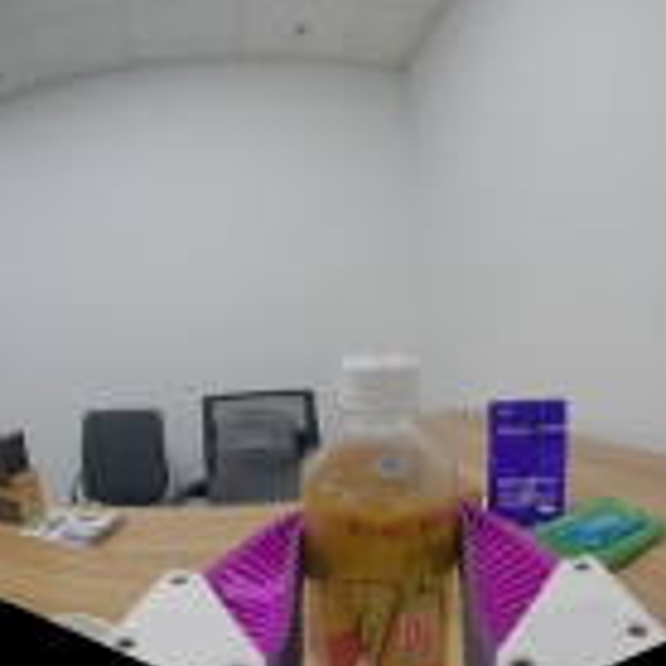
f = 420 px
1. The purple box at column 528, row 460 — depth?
around 0.54 m
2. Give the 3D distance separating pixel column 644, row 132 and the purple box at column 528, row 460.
around 0.78 m
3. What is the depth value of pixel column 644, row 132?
around 0.67 m
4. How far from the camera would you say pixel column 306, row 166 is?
around 1.90 m
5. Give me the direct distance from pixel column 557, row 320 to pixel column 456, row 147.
around 0.92 m
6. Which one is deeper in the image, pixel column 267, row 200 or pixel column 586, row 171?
pixel column 267, row 200
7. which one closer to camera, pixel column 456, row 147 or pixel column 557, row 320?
pixel column 557, row 320
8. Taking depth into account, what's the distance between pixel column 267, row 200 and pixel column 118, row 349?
around 0.94 m
